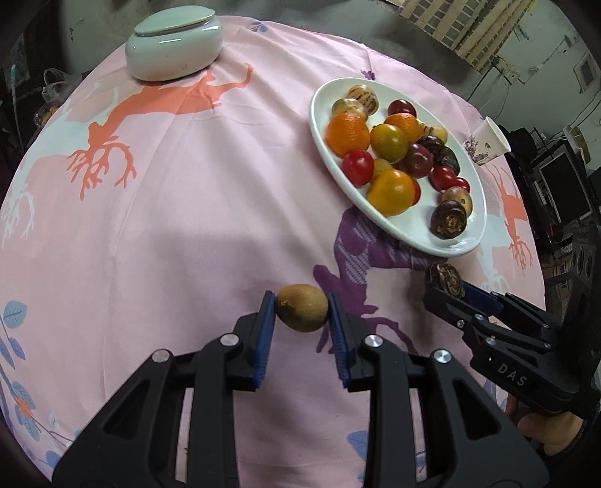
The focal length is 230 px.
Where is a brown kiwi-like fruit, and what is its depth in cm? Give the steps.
Pixel: (301, 305)
Opposite edges: (301, 283), (301, 332)
Size in the image = 332 - 283 = 49 px
True size ≈ 2.5 cm
Distance = focal length × true size / size in the image = 230 × 2.5 / 49 = 11.7 cm
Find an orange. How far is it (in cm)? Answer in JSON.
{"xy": [347, 133], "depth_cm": 19.3}
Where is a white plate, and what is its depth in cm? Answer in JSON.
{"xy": [409, 226], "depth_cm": 21.3}
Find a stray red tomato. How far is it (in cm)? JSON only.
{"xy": [357, 163], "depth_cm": 18.8}
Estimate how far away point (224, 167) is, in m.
0.185
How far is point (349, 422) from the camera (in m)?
0.141
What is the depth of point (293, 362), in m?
0.149
